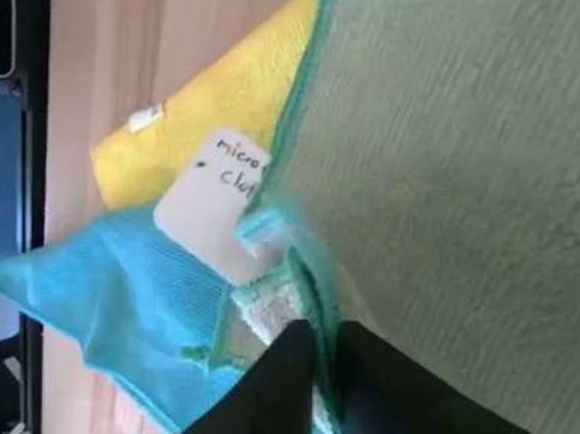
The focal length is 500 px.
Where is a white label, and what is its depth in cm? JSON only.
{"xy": [201, 208], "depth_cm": 15.9}
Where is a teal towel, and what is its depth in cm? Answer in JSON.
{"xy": [113, 287], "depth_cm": 22.8}
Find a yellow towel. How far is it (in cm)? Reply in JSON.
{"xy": [234, 97], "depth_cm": 16.4}
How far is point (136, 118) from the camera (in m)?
0.196
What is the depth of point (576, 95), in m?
0.099
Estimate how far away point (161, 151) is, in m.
0.190
